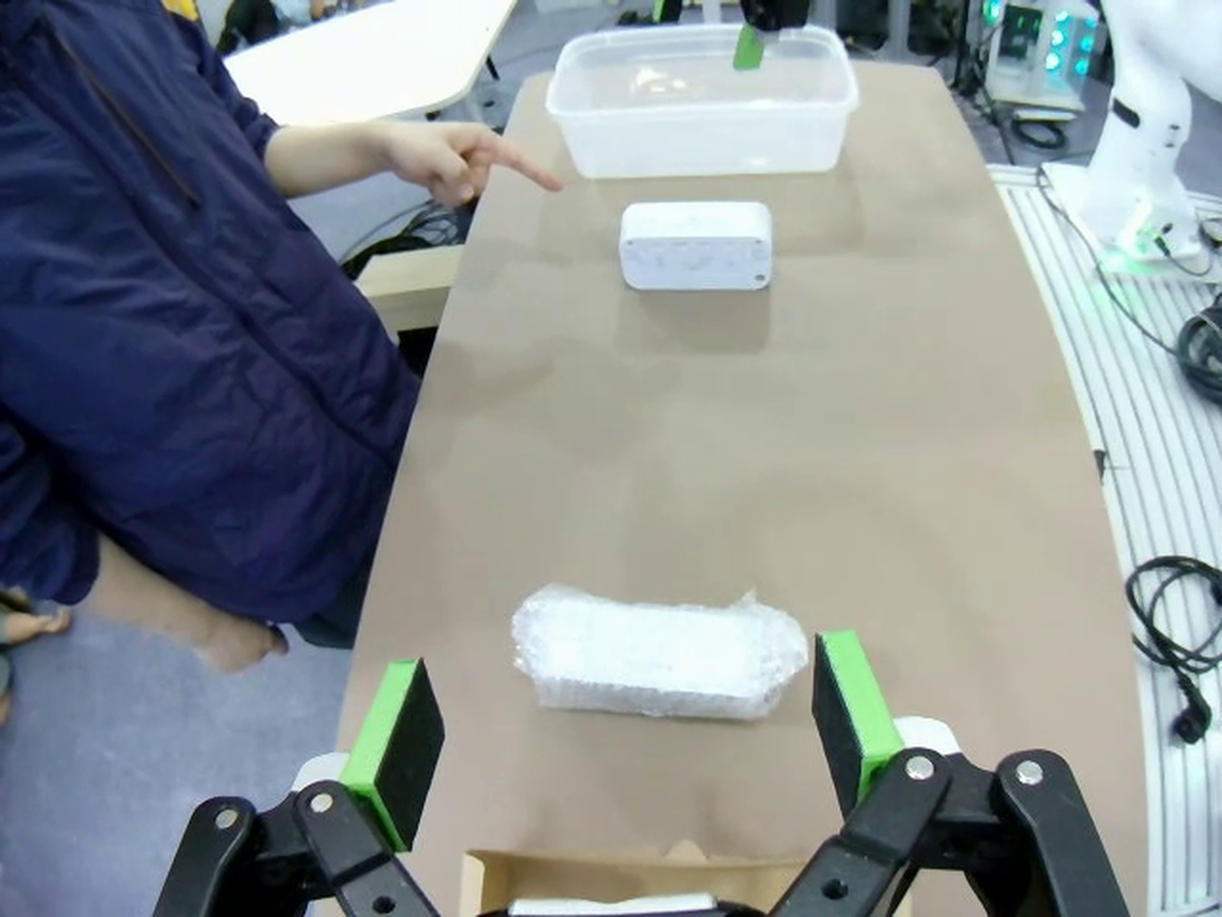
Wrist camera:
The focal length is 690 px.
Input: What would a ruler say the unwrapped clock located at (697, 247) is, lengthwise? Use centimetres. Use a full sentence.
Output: Taking its longest dimension, the unwrapped clock located at (697, 247) measures about 13.4 cm.
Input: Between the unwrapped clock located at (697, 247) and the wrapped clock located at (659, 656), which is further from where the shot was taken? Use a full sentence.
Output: Out of the wrapped clock located at (659, 656) and the unwrapped clock located at (697, 247), the one further from the camera is the unwrapped clock.
